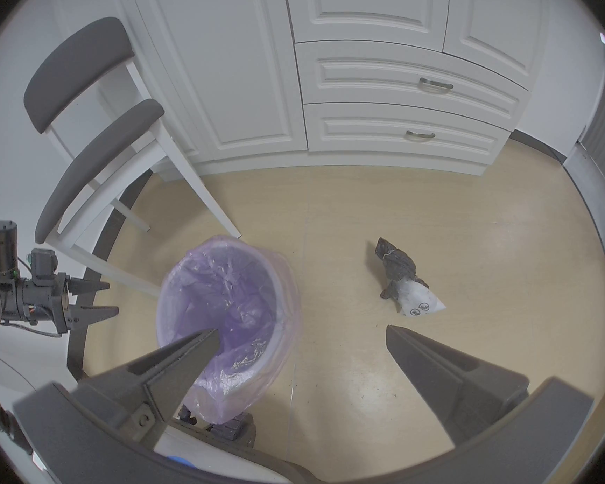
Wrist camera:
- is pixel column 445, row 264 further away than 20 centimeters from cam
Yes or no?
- Yes.
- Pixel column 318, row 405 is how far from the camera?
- 34.2 centimeters.
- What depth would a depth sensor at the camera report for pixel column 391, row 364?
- 36.5 centimeters.
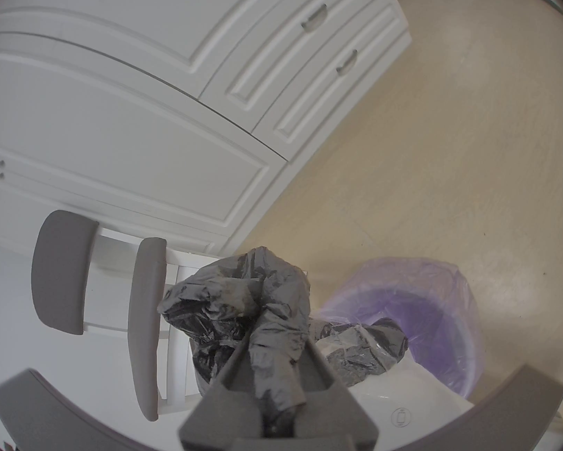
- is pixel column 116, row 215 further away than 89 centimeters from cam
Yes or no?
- No.
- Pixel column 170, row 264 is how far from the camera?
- 28.3 centimeters.
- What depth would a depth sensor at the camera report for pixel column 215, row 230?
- 70.7 centimeters.
